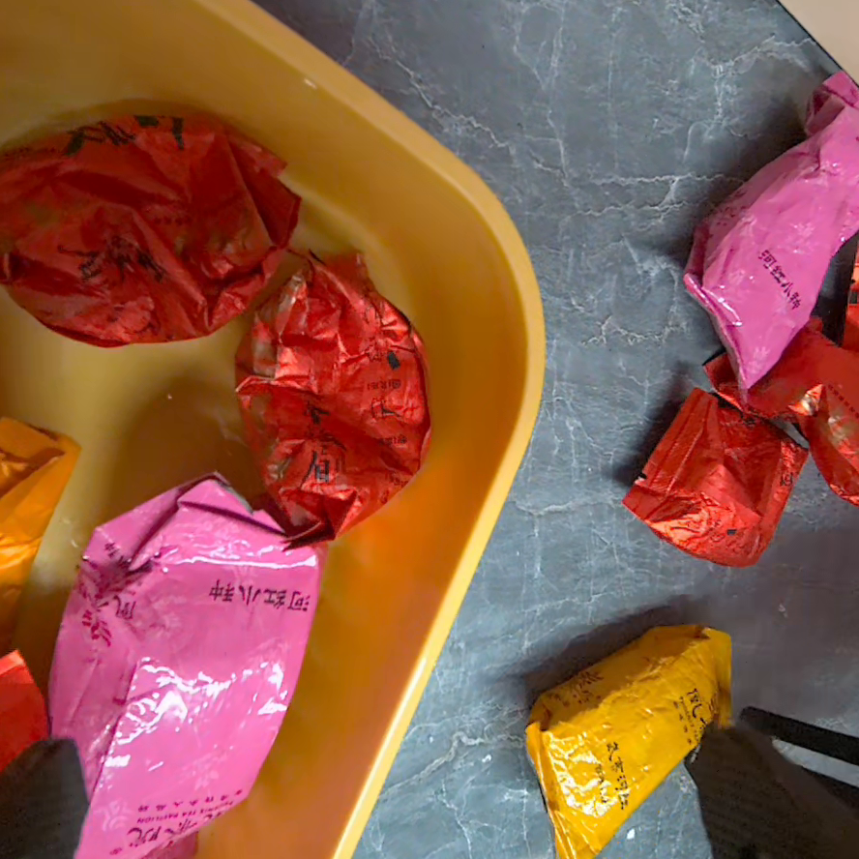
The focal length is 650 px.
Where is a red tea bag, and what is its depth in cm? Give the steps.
Location: (713, 487)
Endpoints: (680, 549), (759, 419)
Size in the image = √((759 - 680)² + (549 - 419)²) = 152 px
Physical size ≈ 6.3 cm
Distance = focal length × physical size / size in the image = 650 × 6.3 / 152 = 26.9 cm
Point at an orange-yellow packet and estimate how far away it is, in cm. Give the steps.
Location: (616, 725)
Endpoints: (545, 799), (713, 631)
Size in the image = √((713 - 545)² + (799 - 631)²) = 238 px
Physical size ≈ 9.7 cm
Distance = focal length × physical size / size in the image = 650 × 9.7 / 238 = 26.5 cm
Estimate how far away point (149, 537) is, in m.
0.159
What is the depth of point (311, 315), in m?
0.165
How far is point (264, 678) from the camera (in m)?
0.168
